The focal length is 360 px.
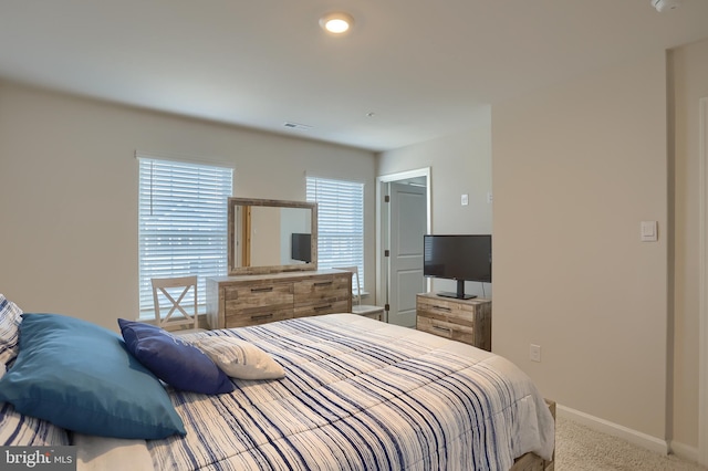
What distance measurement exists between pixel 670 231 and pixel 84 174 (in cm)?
453

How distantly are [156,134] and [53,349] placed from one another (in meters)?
2.94

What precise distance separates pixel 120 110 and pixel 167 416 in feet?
10.7

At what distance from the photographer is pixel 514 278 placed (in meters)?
3.10

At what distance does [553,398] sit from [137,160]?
4.21 m

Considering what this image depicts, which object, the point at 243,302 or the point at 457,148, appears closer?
the point at 243,302

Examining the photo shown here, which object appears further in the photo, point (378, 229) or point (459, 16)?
point (378, 229)

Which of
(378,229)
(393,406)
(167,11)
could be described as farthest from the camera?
(378,229)

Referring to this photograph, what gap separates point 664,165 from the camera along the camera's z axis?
2312mm

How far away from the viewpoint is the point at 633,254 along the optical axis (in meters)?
2.44

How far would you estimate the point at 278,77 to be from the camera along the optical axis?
2.74 meters

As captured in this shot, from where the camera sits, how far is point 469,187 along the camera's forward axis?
13.3ft

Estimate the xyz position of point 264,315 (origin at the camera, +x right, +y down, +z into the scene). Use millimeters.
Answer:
(-903, 814, 3664)

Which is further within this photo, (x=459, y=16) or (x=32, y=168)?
(x=32, y=168)

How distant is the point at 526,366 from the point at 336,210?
2.90 m

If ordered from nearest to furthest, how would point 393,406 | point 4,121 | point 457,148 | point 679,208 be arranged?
point 393,406 < point 679,208 < point 4,121 < point 457,148

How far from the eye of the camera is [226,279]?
3639mm

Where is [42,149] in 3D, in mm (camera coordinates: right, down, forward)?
(-2602, -716, 3018)

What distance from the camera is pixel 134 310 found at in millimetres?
3420

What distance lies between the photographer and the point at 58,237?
307 cm

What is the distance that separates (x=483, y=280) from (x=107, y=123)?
3.78 metres

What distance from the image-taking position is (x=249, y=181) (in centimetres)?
411

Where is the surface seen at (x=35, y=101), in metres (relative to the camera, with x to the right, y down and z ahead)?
(-2.63, -1.11, 2.98)
